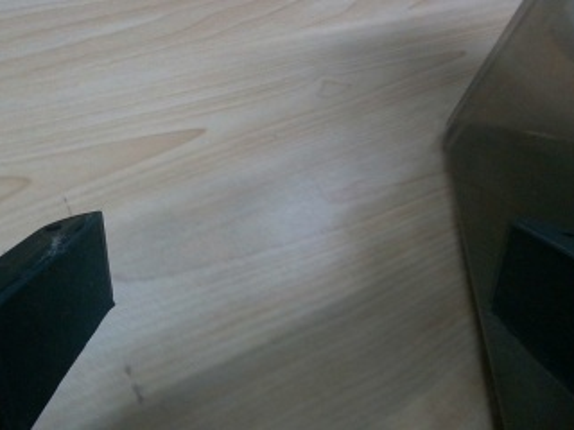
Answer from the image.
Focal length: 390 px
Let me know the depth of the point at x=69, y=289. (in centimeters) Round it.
Looking through the camera, the point at x=69, y=289 is about 7 cm away.
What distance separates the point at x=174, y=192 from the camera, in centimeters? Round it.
From where the picture was taken, the point at x=174, y=192 is about 15 cm away.
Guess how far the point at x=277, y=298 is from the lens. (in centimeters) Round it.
The camera is separated from the point at x=277, y=298 by 14 cm.
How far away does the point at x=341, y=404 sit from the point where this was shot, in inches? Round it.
In this image, the depth of the point at x=341, y=404 is roughly 5 in.
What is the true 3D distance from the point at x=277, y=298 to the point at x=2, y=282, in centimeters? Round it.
The estimated distance from the point at x=2, y=282 to the point at x=277, y=298 is 9 cm.
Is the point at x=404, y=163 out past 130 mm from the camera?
yes
